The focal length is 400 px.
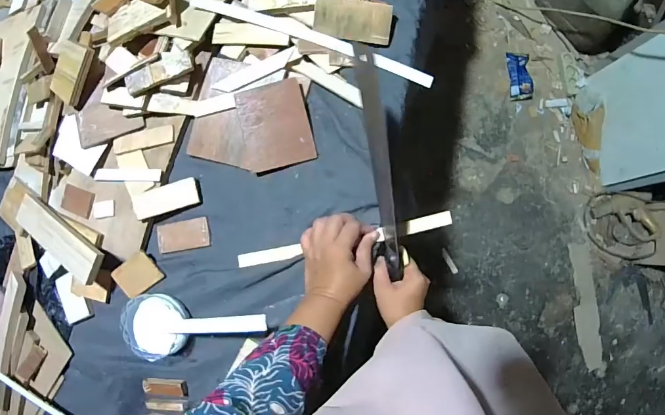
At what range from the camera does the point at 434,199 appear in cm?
120.8

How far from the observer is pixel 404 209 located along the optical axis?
3.975ft

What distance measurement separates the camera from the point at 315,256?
0.48 m

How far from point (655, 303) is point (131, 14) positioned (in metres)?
1.72

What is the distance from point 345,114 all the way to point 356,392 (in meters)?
0.34

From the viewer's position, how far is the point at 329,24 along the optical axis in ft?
1.72

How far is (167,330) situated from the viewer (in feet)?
1.57

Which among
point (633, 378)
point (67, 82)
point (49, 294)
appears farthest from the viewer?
point (633, 378)

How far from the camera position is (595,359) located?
1.12m

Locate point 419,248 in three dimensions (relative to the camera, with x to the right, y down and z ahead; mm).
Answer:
(270, 127, 1226)

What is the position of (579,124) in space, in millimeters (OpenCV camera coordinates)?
(817, -273, 1135)

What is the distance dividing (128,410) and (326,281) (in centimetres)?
40.6

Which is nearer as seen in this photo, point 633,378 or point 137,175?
point 137,175

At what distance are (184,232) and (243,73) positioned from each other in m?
0.24

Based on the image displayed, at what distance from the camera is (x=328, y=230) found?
483 mm

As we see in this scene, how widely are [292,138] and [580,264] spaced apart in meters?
1.11

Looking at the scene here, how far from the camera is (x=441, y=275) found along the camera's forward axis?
1218 millimetres

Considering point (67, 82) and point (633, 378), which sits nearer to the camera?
point (67, 82)

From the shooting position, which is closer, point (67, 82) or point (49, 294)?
point (67, 82)

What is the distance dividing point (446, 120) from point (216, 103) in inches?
35.86

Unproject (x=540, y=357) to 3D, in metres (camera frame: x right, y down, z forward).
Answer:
(0.704, 0.503, 1.162)

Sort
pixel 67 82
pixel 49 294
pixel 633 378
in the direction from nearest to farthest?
pixel 67 82, pixel 49 294, pixel 633 378

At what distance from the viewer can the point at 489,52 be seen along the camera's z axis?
125.7cm
